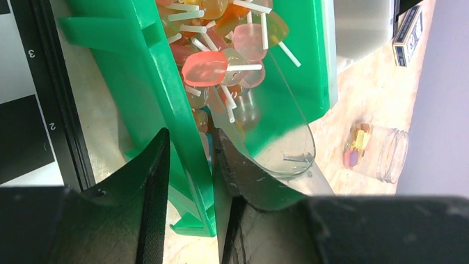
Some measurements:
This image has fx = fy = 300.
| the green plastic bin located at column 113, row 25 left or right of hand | left |
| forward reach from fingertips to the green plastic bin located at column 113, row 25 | 0.8 cm |
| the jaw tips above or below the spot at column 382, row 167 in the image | above |
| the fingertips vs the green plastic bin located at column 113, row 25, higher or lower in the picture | lower |
